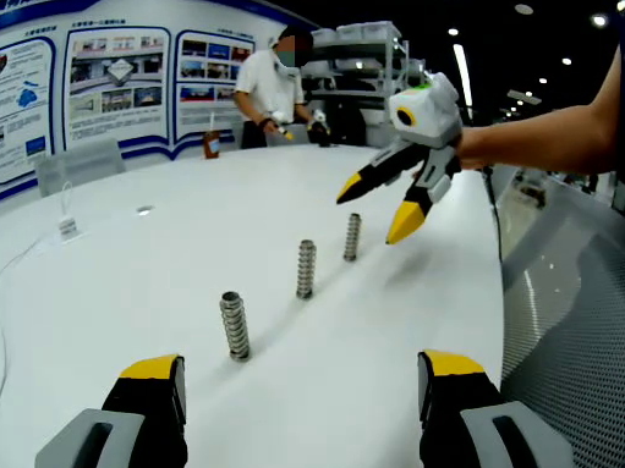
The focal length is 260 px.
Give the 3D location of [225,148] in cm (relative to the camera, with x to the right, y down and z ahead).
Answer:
(-90.1, -90.4, 251.4)

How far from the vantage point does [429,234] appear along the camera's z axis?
0.41m

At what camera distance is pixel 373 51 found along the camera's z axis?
2.15 metres

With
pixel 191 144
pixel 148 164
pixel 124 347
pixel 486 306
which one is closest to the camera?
pixel 124 347

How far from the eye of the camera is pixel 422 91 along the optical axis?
0.24 meters

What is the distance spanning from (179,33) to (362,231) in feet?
8.02

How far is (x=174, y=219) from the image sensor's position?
40.4 centimetres

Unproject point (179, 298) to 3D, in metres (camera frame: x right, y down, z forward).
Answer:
(-0.131, 0.064, 0.226)

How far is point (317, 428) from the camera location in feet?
0.42

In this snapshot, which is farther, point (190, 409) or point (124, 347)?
point (124, 347)

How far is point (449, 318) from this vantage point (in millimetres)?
224

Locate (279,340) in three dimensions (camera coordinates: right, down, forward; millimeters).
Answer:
(-26, 85, 195)

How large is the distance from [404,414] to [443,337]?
0.09 metres

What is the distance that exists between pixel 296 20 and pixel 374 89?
5.248 feet

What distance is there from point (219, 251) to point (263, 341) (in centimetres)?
16.1

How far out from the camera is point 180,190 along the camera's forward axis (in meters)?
0.57

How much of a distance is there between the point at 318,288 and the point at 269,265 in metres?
0.07

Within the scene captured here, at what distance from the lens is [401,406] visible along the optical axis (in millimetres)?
142

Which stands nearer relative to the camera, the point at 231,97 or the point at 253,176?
the point at 253,176

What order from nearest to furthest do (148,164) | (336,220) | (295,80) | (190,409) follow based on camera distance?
(190,409) < (336,220) < (295,80) < (148,164)

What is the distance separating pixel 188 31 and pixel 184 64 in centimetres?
35.0

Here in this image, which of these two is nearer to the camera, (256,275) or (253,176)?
(256,275)

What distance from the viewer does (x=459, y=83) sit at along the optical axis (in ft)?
11.55
